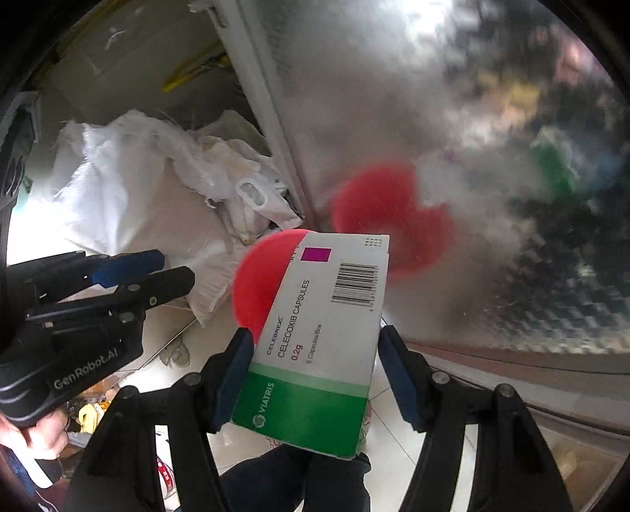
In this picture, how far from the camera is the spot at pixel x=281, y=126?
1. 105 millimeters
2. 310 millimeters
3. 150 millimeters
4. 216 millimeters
4
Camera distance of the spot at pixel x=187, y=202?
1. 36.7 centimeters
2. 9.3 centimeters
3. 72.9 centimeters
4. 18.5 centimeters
1
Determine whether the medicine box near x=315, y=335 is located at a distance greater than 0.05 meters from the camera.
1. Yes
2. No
1
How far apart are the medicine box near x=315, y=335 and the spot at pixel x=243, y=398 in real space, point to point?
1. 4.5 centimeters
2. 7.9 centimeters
1
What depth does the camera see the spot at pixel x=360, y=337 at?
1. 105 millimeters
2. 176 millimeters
1
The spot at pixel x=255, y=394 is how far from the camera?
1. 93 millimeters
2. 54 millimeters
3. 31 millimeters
1
